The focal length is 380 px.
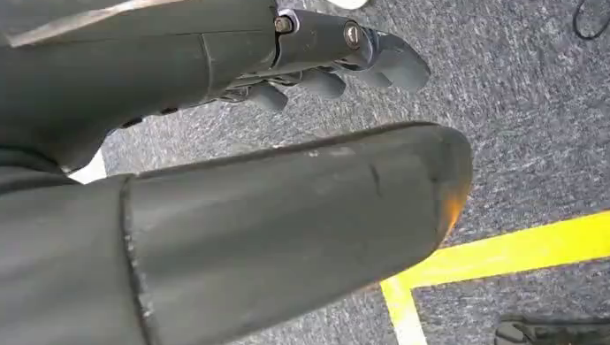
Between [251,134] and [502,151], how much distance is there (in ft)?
1.859

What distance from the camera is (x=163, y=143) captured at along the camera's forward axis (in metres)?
1.172

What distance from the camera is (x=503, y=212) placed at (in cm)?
56.6

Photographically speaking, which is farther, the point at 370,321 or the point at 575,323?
the point at 370,321

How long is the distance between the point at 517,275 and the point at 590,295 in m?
0.095

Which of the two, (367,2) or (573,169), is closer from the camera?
(573,169)

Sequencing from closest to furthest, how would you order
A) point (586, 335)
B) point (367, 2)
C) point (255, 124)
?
point (586, 335) < point (367, 2) < point (255, 124)

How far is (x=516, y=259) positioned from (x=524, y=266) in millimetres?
15

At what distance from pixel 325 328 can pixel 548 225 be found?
1.684ft

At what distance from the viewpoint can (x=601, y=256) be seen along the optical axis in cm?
48.6

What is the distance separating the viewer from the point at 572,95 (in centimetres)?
49.0

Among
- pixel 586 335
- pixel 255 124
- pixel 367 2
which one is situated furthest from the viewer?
pixel 255 124

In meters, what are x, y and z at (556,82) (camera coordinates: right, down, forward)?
(0.351, -0.125, 0.501)

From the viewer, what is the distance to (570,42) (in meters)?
0.486

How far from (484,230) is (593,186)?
165mm

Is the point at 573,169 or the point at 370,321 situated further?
the point at 370,321

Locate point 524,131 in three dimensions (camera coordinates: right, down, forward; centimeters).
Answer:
(32.3, -6.1, 53.4)

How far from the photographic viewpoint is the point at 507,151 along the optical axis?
55.3 centimetres

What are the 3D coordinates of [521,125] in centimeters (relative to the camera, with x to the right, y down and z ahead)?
(32.0, -7.0, 53.6)

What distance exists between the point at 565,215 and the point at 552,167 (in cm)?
7.0

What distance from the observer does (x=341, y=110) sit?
0.744 metres

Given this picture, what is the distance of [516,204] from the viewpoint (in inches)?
21.72

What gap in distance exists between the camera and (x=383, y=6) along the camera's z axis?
661 millimetres
